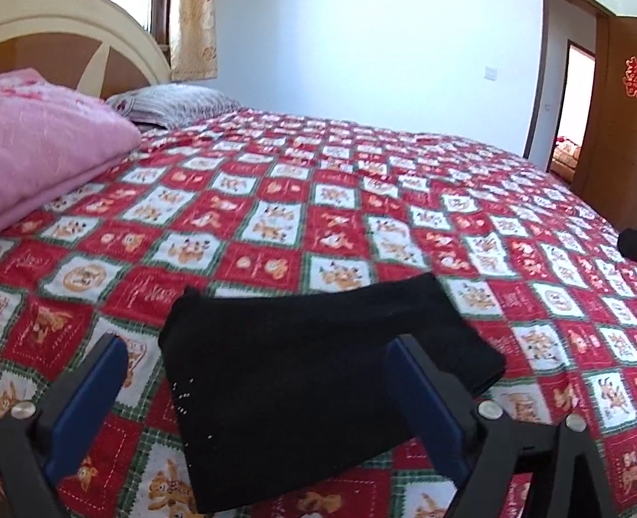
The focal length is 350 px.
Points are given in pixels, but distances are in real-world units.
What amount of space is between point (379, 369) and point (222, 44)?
2477 millimetres

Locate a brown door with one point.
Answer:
[627, 111]

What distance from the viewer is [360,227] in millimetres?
551

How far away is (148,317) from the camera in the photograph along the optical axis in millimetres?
306

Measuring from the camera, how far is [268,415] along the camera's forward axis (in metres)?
0.235

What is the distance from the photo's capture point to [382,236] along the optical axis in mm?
536

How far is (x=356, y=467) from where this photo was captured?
0.227 m

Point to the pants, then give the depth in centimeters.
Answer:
[311, 388], 25.9 centimeters

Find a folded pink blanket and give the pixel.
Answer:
(0, 162)

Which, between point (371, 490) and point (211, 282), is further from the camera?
point (211, 282)

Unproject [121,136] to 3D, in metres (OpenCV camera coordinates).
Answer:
(-0.423, -0.271, 0.634)

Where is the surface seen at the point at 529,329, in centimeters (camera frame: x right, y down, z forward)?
(28.4, 9.4, 39.1)

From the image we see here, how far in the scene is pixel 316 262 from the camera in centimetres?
44.0

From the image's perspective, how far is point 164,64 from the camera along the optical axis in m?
1.391

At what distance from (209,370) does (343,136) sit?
106.8 cm

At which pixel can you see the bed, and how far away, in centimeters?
(378, 207), 63.3 centimeters

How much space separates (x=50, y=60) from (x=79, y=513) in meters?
1.159

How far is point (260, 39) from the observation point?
203.2cm

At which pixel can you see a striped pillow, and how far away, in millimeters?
[175,106], 1060 millimeters

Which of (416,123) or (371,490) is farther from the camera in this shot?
(416,123)

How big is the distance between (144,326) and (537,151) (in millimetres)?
4720

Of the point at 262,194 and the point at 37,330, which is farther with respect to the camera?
the point at 262,194
